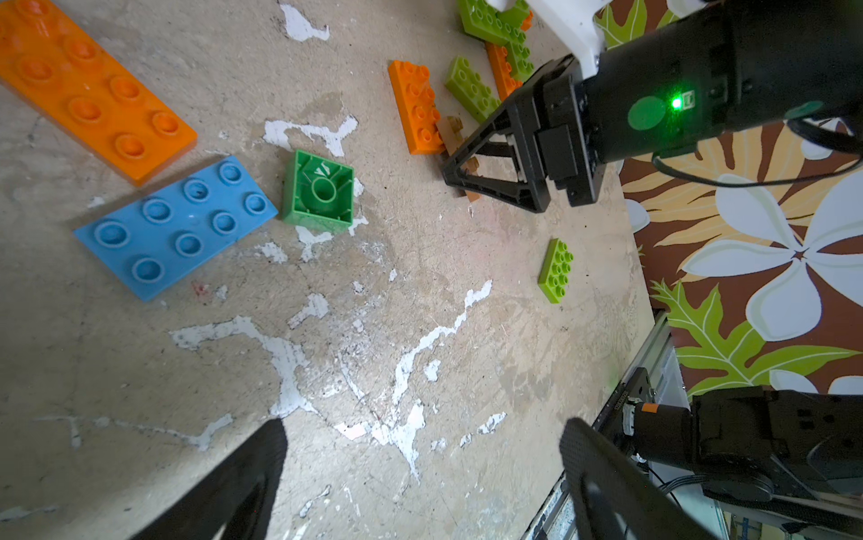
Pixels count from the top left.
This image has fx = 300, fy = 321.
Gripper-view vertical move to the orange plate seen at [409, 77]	up
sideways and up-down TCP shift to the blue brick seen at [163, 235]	left: 10.8 cm, up: 4.3 cm
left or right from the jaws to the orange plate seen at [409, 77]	left
